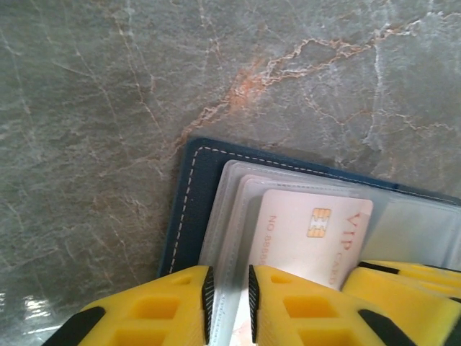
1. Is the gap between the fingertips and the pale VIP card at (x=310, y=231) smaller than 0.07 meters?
Yes
